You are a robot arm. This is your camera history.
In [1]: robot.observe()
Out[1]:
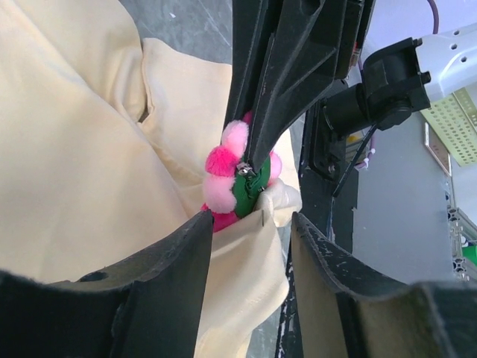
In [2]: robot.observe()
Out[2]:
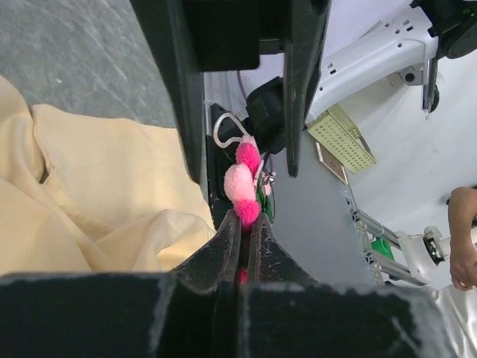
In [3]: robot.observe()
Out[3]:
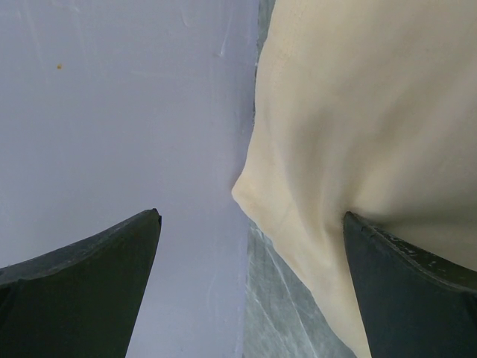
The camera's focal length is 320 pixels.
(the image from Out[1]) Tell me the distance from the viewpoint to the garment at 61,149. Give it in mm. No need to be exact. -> It's roughly 240 millimetres from the lens.
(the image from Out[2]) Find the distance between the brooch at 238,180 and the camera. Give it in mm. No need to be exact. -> Close to 134 millimetres.
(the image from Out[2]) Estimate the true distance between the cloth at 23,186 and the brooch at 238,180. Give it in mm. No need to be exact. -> My estimate is 215 millimetres.
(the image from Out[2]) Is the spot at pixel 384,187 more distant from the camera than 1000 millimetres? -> yes
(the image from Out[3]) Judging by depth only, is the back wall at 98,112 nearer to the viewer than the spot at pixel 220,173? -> yes
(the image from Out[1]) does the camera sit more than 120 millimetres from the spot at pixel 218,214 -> yes
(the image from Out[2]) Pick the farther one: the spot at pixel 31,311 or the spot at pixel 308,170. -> My answer is the spot at pixel 308,170.
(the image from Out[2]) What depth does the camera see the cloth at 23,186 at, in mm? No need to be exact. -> Close to 266 millimetres.
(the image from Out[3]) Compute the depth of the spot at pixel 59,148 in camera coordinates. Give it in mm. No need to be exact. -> About 169 millimetres from the camera.
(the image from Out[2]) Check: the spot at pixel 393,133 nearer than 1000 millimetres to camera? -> no
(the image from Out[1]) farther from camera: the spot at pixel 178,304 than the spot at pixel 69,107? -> no
